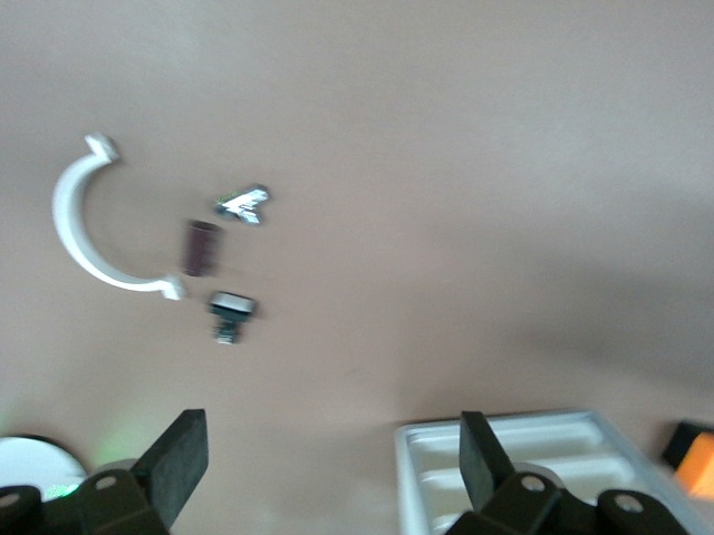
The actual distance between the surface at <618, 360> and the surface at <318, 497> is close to 47.8 cm.
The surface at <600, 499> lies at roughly 9.9 cm from the camera.
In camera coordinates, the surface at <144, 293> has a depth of 53.5 cm.
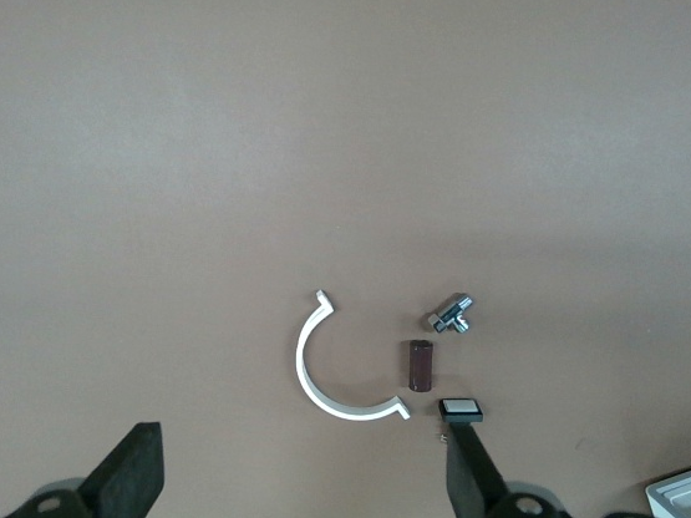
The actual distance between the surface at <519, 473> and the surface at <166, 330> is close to 51.2 cm.
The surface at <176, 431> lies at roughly 63.2 cm from the camera.
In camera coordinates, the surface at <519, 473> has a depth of 65.6 cm.
